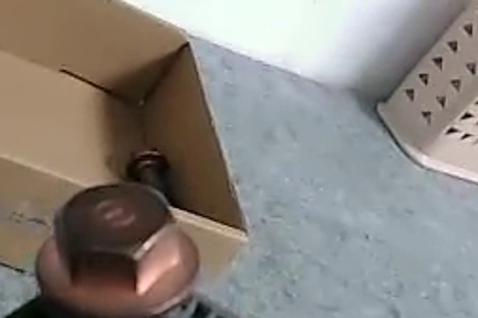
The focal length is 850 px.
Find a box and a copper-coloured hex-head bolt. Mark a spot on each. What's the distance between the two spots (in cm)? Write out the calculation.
Box: pixel (12, 84), depth ≈ 42.3 cm
Copper-coloured hex-head bolt: pixel (118, 262), depth ≈ 11.0 cm
Gap in the image plane ≈ 8.6 cm
Depth gap = 42.3 − 11.0 = 31.3 cm
Distance = √(gap in the image plane² + depth gap²) = √(8.6² + 31.3²) = 32.5 cm
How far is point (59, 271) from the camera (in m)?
0.116
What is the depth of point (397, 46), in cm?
67.4
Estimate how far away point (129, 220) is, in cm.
11.4
